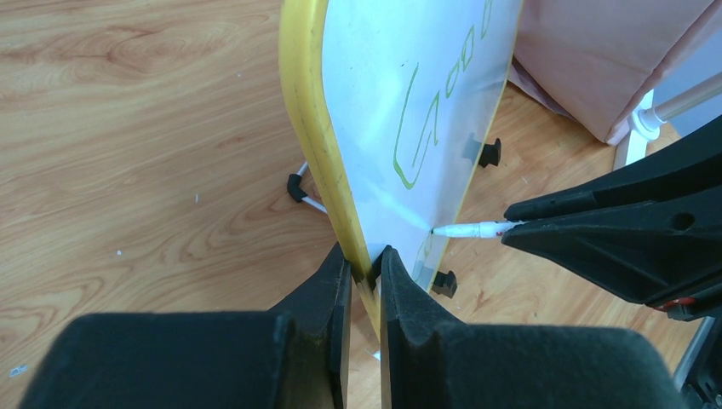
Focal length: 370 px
With the picture turned half a revolution, where would the marker at pixel (487,229) lie relative to the gripper, right or left? Answer in JSON.
=> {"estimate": "left"}
If the robot turned its wrist camera as little as possible so that the marker at pixel (487,229) just slipped out of view, would it turn right or left? Answer in JSON.
=> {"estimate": "left"}
